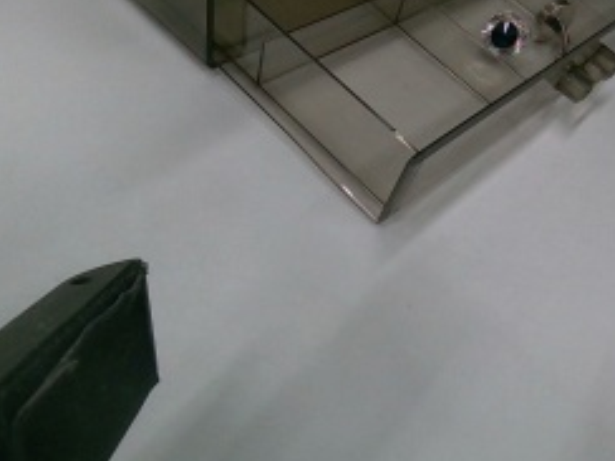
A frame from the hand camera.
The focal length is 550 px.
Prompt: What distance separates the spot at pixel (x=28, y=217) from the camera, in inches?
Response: around 5.9 in

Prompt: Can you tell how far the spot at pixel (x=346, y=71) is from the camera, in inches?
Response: around 8.0 in

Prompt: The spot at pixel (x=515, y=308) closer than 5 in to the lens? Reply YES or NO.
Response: NO

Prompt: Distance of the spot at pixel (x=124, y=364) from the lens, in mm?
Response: around 79 mm

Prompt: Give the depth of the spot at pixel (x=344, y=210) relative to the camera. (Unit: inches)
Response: around 6.6 in

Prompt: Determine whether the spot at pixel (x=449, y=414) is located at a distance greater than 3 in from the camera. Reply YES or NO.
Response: YES

